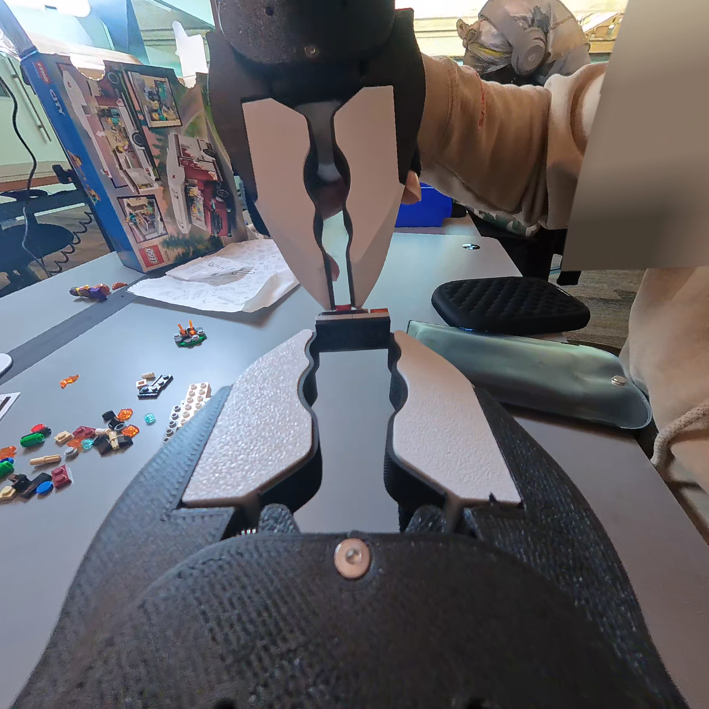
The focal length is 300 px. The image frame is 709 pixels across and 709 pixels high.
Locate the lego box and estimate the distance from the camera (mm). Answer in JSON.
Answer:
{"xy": [153, 165], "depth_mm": 455}

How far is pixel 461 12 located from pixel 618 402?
6.76 m

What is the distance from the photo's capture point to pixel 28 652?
5.47 inches

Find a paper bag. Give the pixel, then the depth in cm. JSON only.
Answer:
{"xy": [218, 280], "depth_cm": 45.8}

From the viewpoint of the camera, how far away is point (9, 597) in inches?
6.10

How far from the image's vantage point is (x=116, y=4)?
1.481 feet

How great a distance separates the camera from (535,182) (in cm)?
28.7

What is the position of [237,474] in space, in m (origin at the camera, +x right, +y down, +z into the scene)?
(-0.026, 0.027, 0.067)

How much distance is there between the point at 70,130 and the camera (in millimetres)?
387

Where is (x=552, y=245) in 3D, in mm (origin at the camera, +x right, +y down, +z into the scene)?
(662, -364, 995)

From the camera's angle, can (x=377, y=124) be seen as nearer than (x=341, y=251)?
Yes

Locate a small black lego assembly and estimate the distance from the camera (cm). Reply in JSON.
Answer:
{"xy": [351, 326], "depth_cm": 12.8}

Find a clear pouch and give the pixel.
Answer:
[537,376]

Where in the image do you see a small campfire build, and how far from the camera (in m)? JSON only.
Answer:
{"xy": [189, 337], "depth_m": 0.337}

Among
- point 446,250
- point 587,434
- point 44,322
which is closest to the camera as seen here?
point 587,434

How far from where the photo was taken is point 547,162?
0.877 feet

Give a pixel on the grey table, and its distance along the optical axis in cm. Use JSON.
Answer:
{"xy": [115, 383], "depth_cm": 28.4}

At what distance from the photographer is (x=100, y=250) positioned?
256.1cm

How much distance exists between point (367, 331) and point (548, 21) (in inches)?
39.18

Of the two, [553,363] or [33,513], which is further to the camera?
[553,363]

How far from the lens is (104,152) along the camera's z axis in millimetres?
406

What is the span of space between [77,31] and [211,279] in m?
0.47

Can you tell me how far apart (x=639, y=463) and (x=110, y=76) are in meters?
0.71
